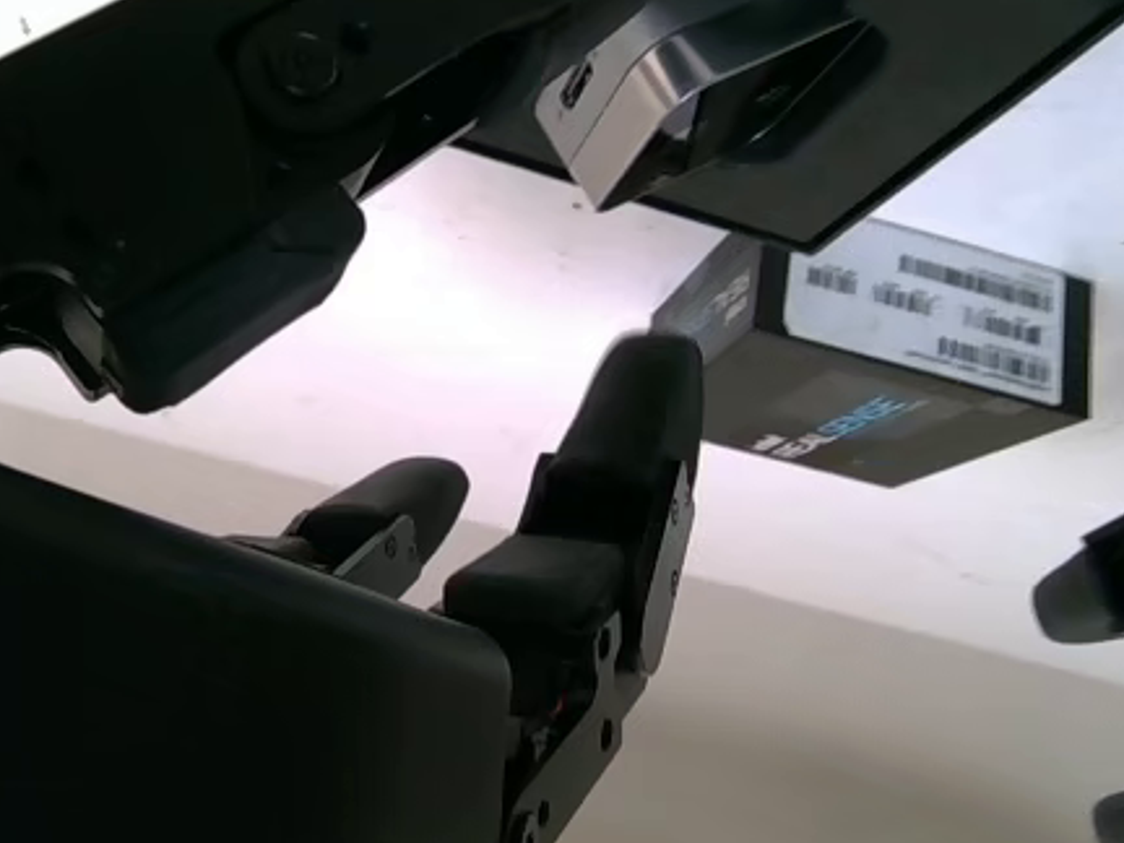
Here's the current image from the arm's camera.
Question: How wide does the hand have to open to take the box at (893, 357), in millimetres?
Answer: 113

Question: longest dimension the white barcode label at (922, 300)
In millimetres, please.
Answer: 73

